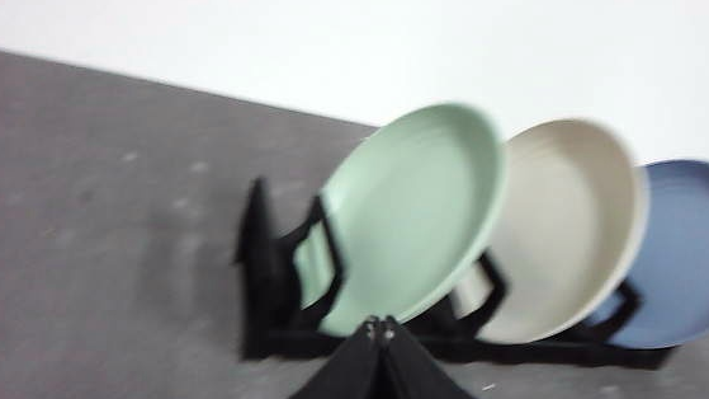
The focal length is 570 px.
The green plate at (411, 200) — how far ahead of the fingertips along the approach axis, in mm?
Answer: 324 mm
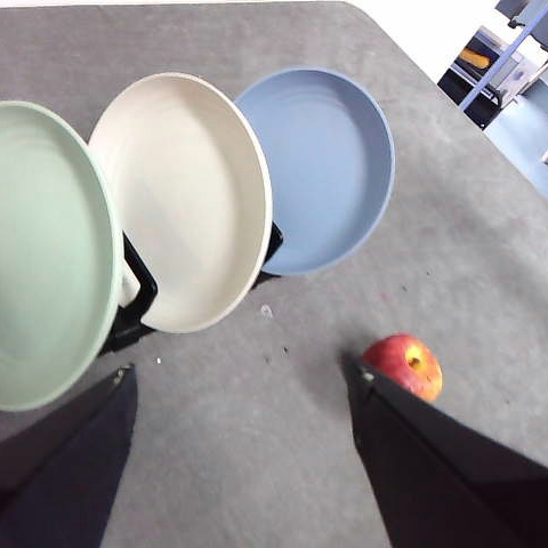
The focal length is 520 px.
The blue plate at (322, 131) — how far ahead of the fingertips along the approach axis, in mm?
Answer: 408 mm
